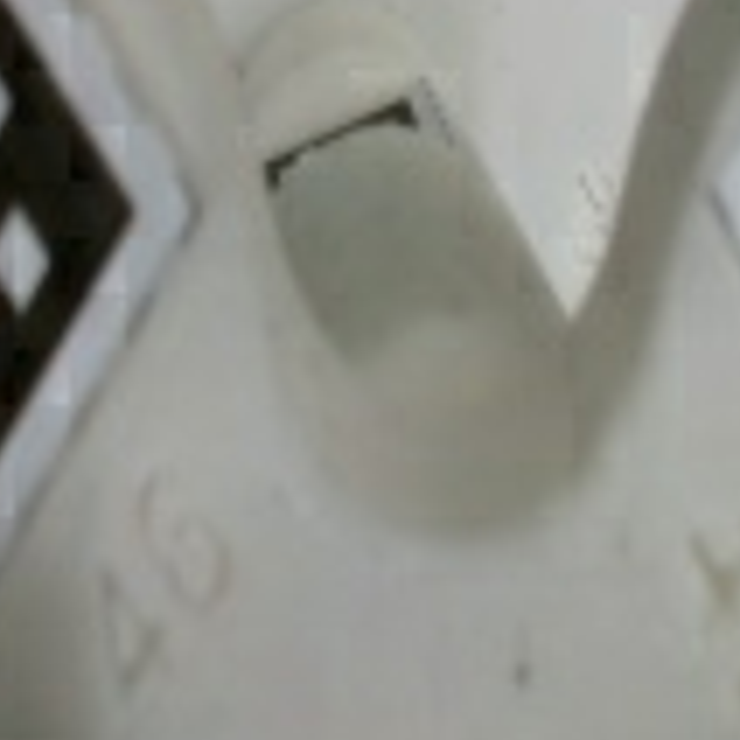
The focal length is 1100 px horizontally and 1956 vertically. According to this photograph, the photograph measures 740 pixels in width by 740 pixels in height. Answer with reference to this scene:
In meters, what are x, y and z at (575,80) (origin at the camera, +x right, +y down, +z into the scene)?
(0.034, -0.027, 0.179)

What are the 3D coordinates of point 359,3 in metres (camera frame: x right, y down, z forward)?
(-0.002, -0.033, 0.172)

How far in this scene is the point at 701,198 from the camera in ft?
0.203

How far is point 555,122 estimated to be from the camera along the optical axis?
0.591 feet

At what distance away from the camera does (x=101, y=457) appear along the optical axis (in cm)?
6.5

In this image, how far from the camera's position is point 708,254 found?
6.3 cm

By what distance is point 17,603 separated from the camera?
0.067m

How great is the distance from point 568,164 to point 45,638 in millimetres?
129

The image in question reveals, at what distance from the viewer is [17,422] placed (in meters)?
0.064

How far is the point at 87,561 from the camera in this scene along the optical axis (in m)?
0.066

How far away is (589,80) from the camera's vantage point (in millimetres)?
180

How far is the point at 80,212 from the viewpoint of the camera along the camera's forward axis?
0.202 feet

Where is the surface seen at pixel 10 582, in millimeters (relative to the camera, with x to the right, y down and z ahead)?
(-22, 7, 67)
